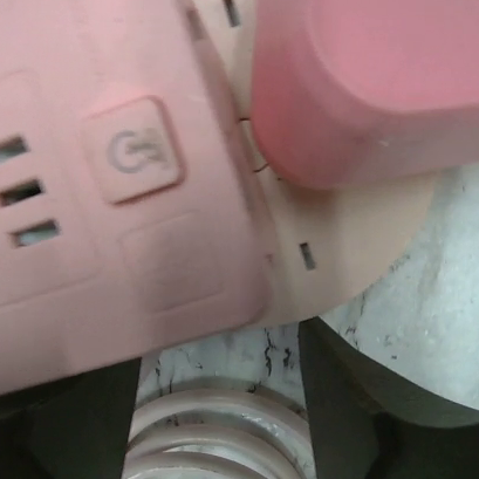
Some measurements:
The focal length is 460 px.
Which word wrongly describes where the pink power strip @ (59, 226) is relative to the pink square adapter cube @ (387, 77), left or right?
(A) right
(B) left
(A) right
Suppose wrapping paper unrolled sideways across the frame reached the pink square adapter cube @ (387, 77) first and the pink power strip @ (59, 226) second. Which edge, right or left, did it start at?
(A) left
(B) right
(B) right
